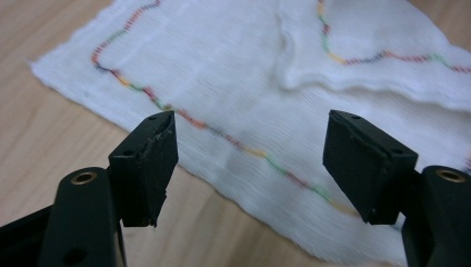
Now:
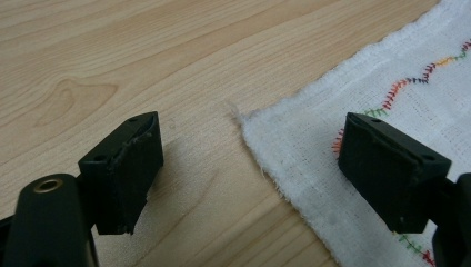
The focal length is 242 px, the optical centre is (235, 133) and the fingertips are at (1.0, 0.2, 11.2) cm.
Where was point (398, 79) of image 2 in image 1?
[136, 9]
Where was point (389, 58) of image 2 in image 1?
out of view
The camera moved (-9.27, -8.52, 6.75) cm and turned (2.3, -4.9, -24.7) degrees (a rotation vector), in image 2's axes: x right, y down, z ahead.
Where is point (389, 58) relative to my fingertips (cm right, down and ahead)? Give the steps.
In image 1: out of view, so can't triangulate
Estimated depth ≈ 13.3 cm
Right of the camera = (x - centre x) × depth / focal length = (389 - 235) × 13.3 / 242 = 8.5 cm
Down from the camera = (y - centre y) × depth / focal length = (58 - 133) × 13.3 / 242 = -4.1 cm
Offset = (right, down, depth) - fingertips = (8.5, -4.1, 13.3) - (1.0, 0.2, 11.2) = (7.5, -4.3, 2.1) cm
Between the fingers? no
